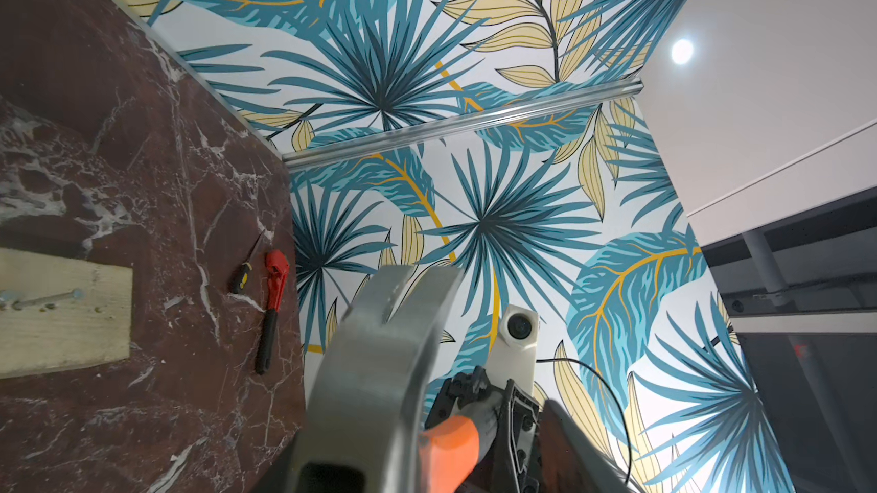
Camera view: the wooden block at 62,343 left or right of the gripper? left
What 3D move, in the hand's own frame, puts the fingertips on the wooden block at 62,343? left 11.5 inches, then down 4.5 inches, then forward 5.4 inches
